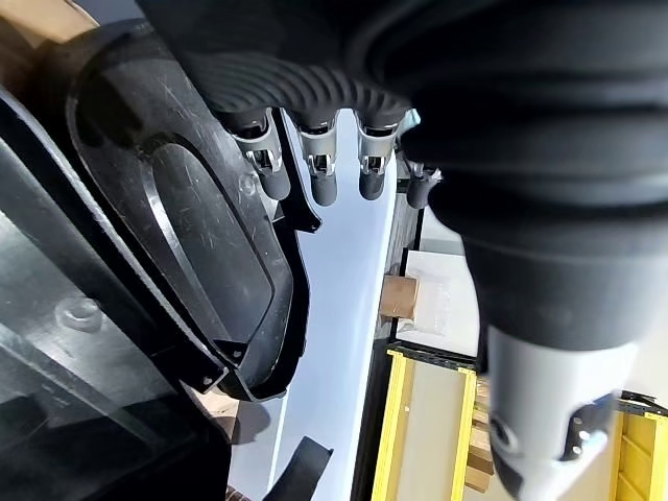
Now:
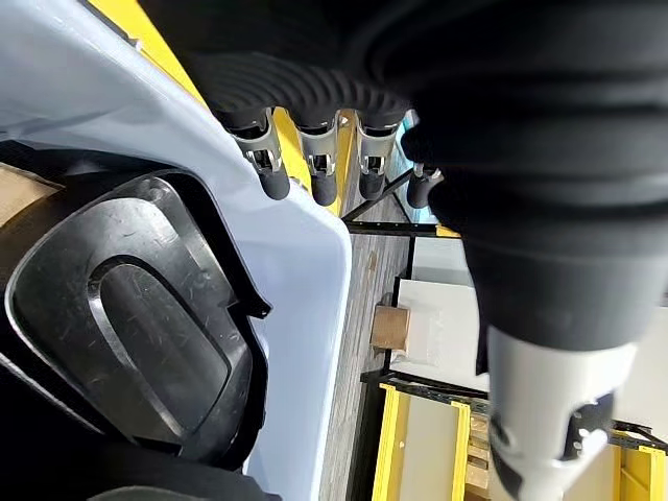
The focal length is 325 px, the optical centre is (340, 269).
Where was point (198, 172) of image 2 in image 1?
hidden
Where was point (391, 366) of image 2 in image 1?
[398, 335]
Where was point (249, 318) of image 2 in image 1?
[297, 234]
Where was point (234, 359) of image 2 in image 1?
[277, 282]
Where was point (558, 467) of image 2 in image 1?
on the gripper
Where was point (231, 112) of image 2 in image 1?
on the gripper
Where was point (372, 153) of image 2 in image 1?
on the gripper
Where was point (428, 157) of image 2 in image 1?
on the gripper
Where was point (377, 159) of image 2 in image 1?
on the gripper
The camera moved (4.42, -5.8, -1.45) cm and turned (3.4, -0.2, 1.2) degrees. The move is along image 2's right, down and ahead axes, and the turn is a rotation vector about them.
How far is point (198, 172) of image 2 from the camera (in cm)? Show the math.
Match in image 1: hidden, so can't triangulate
Depth: about 22.0 cm
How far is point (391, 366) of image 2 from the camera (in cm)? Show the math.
Match in image 1: (398, 335)
Lens distortion: small
Without the rotation = (398, 335) rotated by (-3.4, 0.2, -1.2) degrees = (402, 354)
Shift in y = 354 - 366 = -12 px
Pixels from centre = 354 - 269 = 85 px
Depth = (focal length * move down - pixels from centre * move ahead) / shift = (325 * (-5.8) - 85 * (-1.45)) / (-12) = (-1885 - (-123.25)) / (-12) = -1761.75 / (-12) = 146.8 cm
